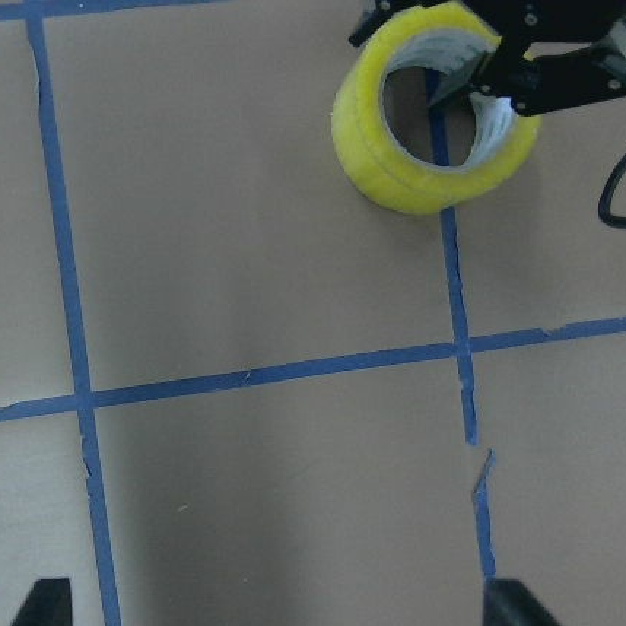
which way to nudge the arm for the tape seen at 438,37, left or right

The tape seen at 438,37? right.

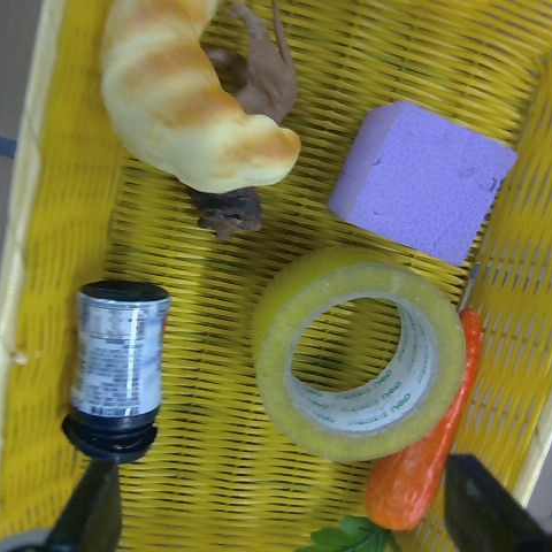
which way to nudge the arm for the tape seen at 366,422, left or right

The tape seen at 366,422? right.

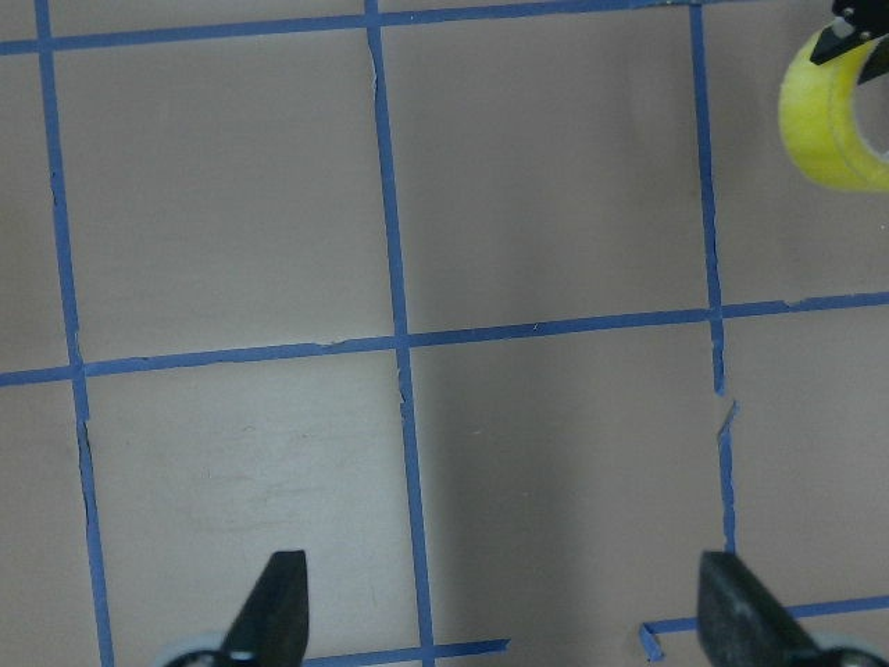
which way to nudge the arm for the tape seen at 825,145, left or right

The tape seen at 825,145? right.

